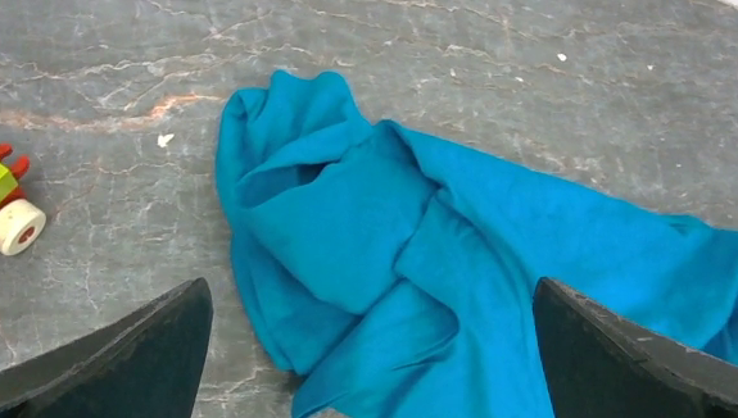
Q: Is point x=624, y=164 more in the foreground than point x=302, y=223? Return a boolean.
A: false
Q: Can you tell me whether point x=584, y=360 or point x=326, y=32 is closer to the camera?
A: point x=584, y=360
Q: Which is farther out, point x=463, y=91 or point x=680, y=103?
A: point x=680, y=103
Q: What is the distance between the camera and point x=26, y=381?
A: around 8.2 cm
Q: For the log: distance between point x=302, y=223 and point x=584, y=360?
A: around 19.3 cm
Q: What's the distance between point x=326, y=32 and point x=463, y=91?
A: around 11.0 cm
